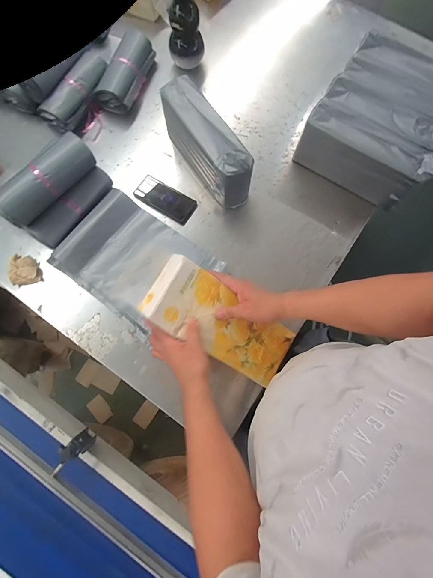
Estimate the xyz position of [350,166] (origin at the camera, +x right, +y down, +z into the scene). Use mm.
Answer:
(343, -314, 704)

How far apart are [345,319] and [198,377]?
0.259m

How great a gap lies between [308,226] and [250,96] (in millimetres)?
471

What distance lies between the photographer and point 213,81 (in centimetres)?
90.3

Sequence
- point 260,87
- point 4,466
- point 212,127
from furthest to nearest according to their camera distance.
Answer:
point 260,87 → point 4,466 → point 212,127

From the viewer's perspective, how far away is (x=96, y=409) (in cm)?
138.0

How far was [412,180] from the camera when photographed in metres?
0.639

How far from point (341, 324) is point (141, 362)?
448 millimetres

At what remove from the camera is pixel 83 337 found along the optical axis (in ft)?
2.185

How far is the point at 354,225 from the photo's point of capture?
28.97 inches

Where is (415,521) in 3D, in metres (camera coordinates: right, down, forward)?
(0.121, 0.141, 0.167)

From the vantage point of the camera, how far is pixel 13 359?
1152 millimetres

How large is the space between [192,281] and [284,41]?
0.940 meters

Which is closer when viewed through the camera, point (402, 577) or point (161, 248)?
point (402, 577)

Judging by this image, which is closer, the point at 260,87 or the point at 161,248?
the point at 161,248

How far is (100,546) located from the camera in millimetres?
740

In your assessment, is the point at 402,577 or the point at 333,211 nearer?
the point at 402,577

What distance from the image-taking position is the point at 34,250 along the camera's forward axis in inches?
28.29

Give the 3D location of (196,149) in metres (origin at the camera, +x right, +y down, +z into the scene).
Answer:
(-0.049, -0.344, 0.675)

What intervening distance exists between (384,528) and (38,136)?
4.147ft

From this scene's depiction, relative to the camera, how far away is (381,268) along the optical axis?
1.809m

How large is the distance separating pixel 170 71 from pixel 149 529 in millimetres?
1334

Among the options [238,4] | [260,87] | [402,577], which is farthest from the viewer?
[238,4]
